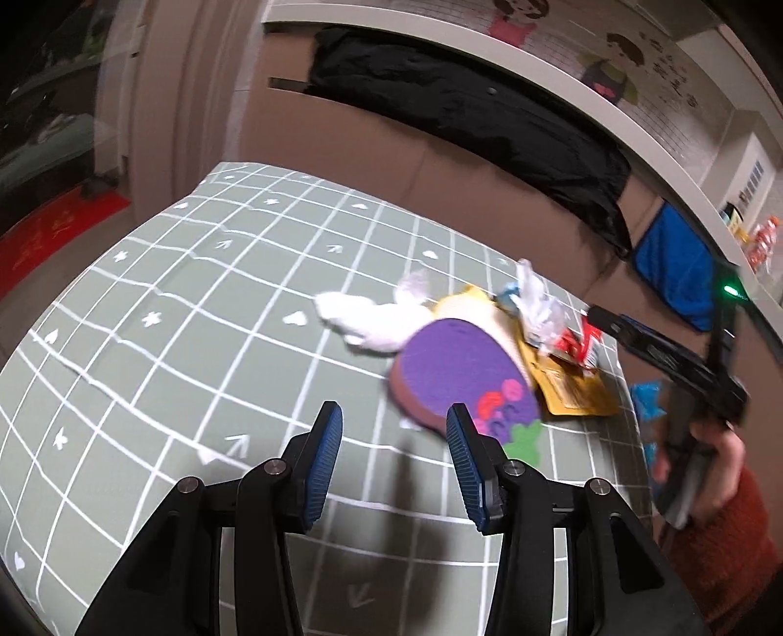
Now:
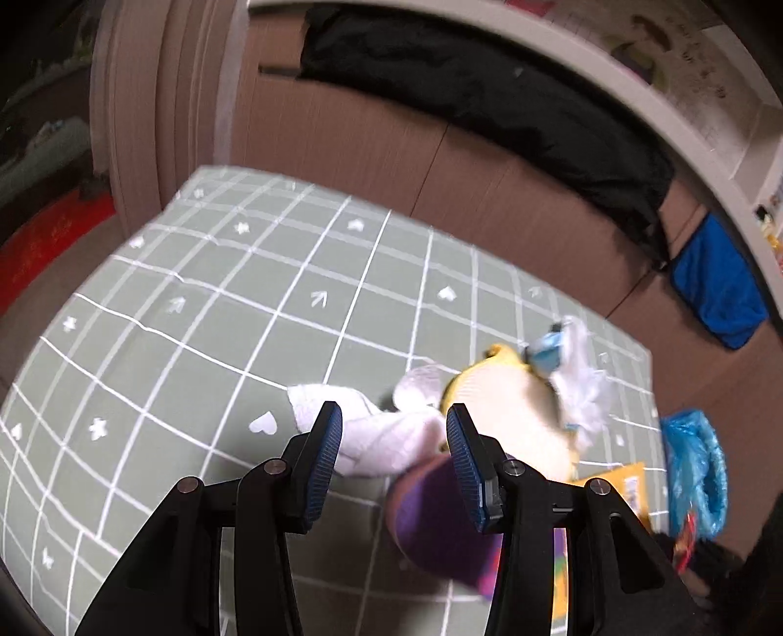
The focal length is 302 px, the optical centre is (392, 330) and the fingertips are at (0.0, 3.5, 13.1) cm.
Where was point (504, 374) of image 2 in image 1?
[476, 304]
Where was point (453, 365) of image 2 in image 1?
[435, 298]
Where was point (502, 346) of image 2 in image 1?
[473, 286]
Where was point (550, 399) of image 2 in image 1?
[513, 324]
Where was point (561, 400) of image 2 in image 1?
[521, 316]
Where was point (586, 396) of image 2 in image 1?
[542, 313]
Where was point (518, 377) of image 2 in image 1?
[487, 307]
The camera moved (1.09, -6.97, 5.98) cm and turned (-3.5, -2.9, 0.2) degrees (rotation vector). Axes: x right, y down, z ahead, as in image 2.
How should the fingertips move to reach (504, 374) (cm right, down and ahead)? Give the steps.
In image 1: (476, 304)
Lens distortion: small
With the camera's turn undone = (476, 304) rotated by (3.5, 2.9, -0.2) degrees = (493, 284)
Shift in y = 284 − 374 = -90 px
Pixels from centre = 284 − 330 = -46 px
Depth = (focal length × move down − pixels from centre × move ahead) / shift = (302 × (-6.97) − (-46) × 5.98) / (-90) = (-2104.94 − (-275.08)) / (-90) = -1829.86 / (-90) = 20.3 cm
Right of the camera ≈ 8.0 cm
Down from the camera ≈ 3.1 cm
From the fingertips = (right, down, depth) − fingertips = (8.0, 3.1, 20.3) − (0.0, 3.5, 13.1) = (8.0, -0.4, 7.2) cm
Would the fingertips close on that exact spot? no
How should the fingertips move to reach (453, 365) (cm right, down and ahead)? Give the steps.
In image 1: (435, 298)
Lens distortion: small
With the camera's turn undone = (435, 298) rotated by (3.5, 2.9, -0.2) degrees = (451, 279)
Shift in y = 279 − 365 = -86 px
Pixels from centre = 279 − 330 = -51 px
Depth = (focal length × move down − pixels from centre × move ahead) / shift = (302 × (-6.97) − (-51) × 5.98) / (-86) = (-2104.94 − (-304.98)) / (-86) = -1799.96 / (-86) = 20.9 cm
Right of the camera = (x − centre x) × depth / focal length = (453 − 392) × 20.9 / 302 = 4.2 cm
Down from the camera = (y − centre y) × depth / focal length = (365 − 330) × 20.9 / 302 = 2.4 cm
From the fingertips = (right, down, depth) − fingertips = (4.2, 2.4, 20.9) − (0.0, 3.5, 13.1) = (4.2, -1.1, 7.8) cm
Would the fingertips close on that exact spot? no
